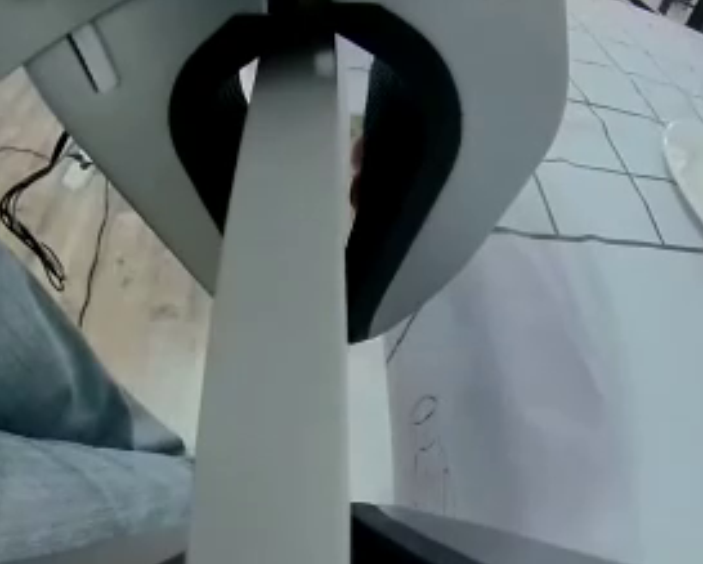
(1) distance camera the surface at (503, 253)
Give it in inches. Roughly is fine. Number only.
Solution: 6
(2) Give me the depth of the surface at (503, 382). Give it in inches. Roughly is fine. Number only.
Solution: 5
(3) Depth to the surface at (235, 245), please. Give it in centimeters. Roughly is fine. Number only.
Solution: 7
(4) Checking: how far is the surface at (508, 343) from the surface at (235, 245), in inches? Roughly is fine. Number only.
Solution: 4
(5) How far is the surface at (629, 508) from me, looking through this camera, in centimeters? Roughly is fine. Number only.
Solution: 11
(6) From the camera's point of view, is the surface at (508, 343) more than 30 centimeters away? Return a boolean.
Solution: False
